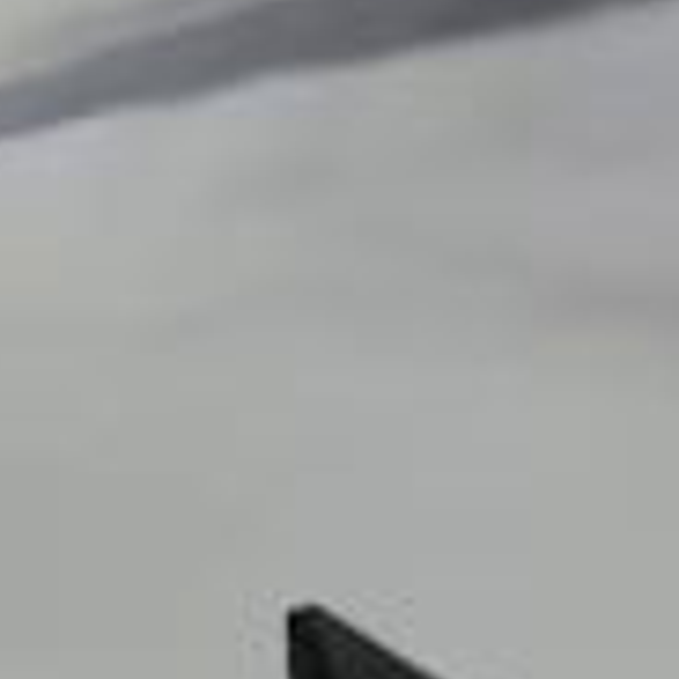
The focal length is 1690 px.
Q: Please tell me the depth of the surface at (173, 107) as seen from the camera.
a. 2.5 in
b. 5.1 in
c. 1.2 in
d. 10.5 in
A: d. 10.5 in
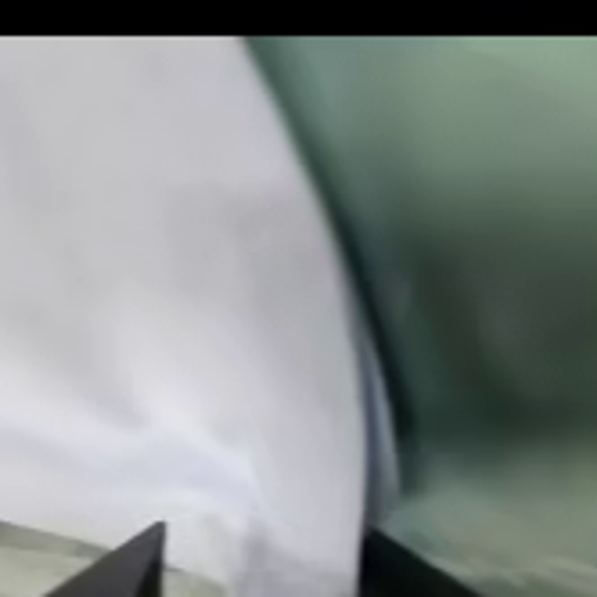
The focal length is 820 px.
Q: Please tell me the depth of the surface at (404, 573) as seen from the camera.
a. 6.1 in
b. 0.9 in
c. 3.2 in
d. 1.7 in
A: a. 6.1 in
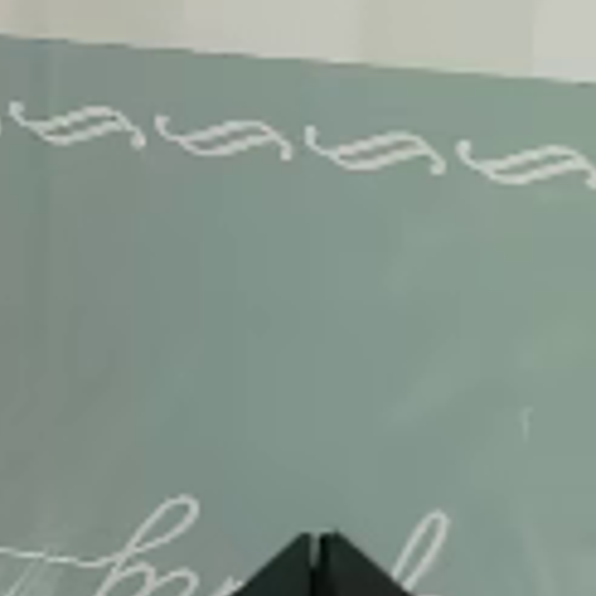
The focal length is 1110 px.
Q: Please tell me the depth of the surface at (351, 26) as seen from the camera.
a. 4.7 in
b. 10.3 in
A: b. 10.3 in
